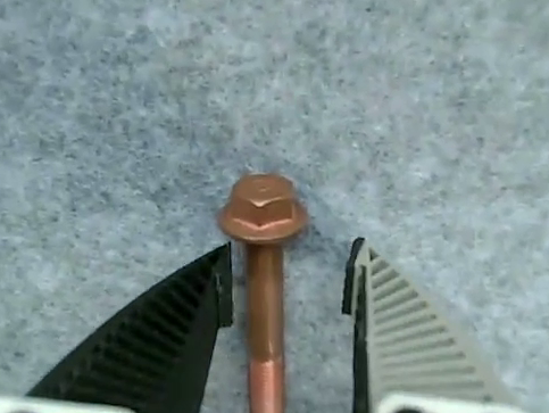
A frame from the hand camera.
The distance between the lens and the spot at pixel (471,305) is 130 mm.
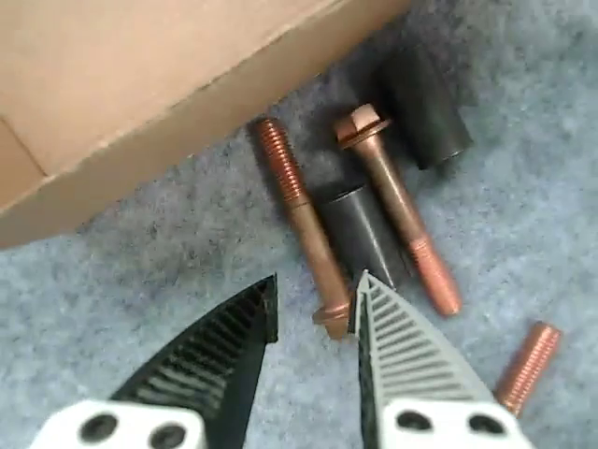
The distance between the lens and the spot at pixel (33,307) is 150 mm.
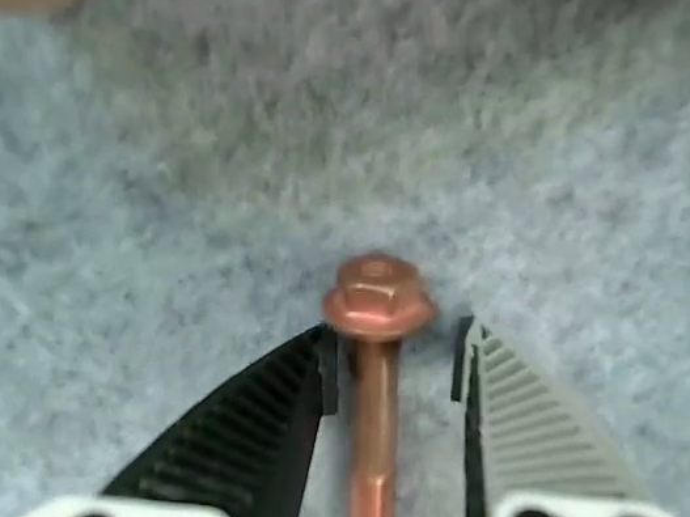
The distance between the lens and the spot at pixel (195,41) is 101 mm.
